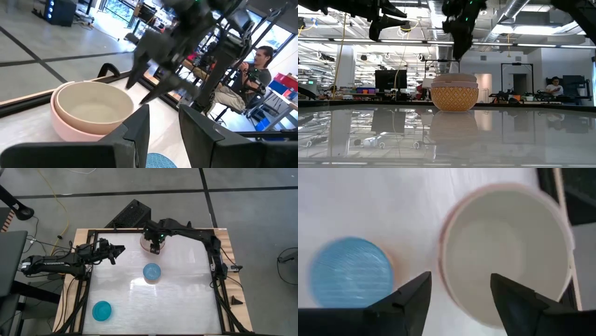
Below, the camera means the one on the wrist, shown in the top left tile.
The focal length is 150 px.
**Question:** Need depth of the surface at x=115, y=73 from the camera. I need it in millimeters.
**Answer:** Approximately 668mm

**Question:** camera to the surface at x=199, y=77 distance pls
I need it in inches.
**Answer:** Approximately 68.8in

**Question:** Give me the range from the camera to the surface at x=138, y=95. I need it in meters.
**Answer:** Approximately 0.668m

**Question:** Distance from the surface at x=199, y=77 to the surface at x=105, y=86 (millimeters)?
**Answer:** Approximately 1509mm

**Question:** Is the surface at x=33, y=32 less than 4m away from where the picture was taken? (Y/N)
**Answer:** Y

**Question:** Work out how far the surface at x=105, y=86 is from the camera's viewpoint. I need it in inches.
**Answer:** Approximately 16.1in

